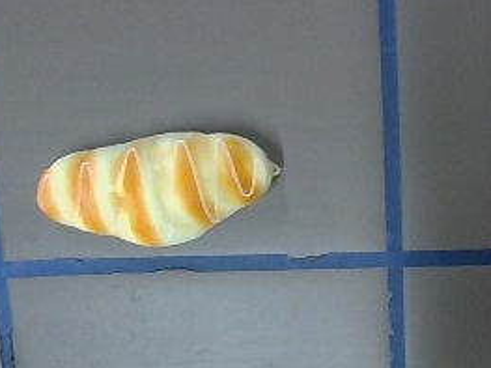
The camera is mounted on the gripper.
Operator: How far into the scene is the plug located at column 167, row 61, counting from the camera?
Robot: No plug in view
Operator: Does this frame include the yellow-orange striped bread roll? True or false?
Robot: True
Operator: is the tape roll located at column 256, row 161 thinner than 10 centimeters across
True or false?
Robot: Tape roll not visible
